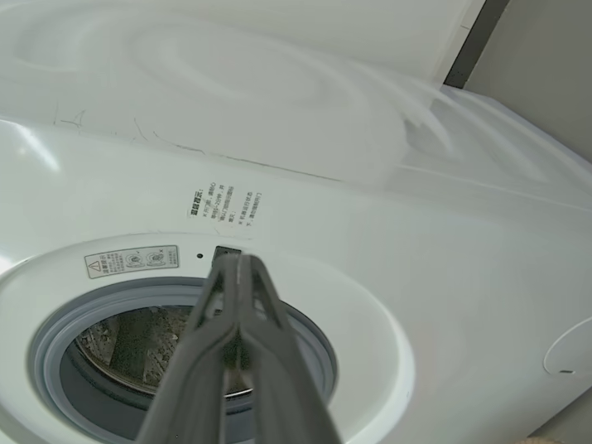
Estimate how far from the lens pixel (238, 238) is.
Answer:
It's 31.9 cm away.
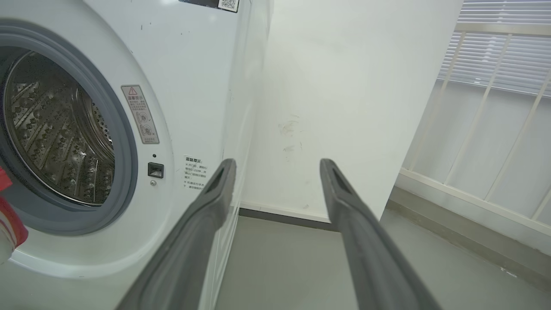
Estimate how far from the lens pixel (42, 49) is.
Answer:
It's 26.1 cm away.
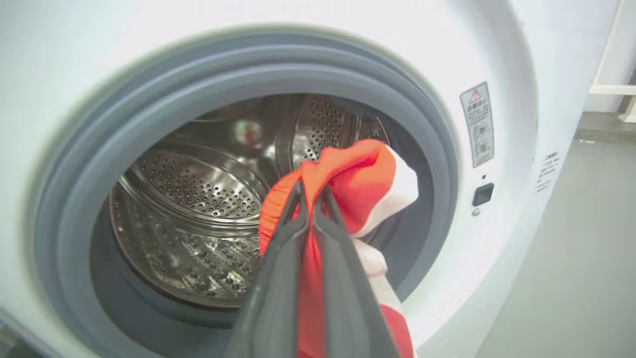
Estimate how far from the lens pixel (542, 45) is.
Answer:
It's 16.3 cm away.
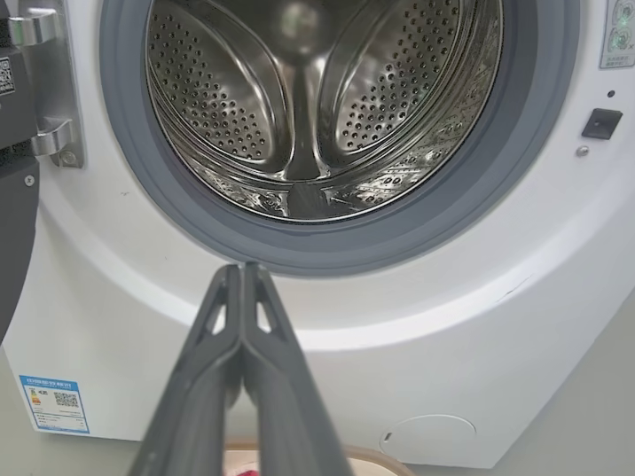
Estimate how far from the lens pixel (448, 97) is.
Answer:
It's 73.2 cm away.
